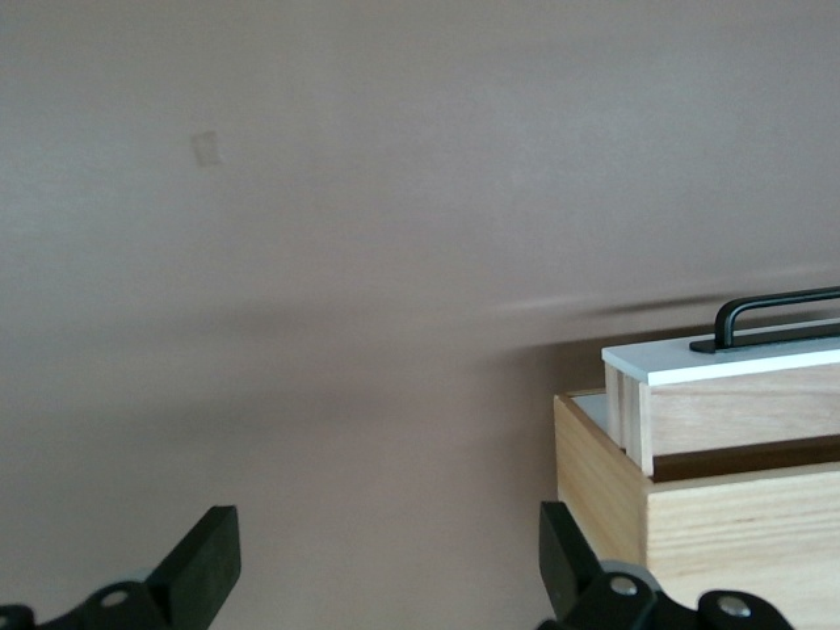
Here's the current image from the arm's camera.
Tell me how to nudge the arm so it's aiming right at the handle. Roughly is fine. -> right by 23 cm, up by 3 cm
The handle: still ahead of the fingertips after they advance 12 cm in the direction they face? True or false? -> true
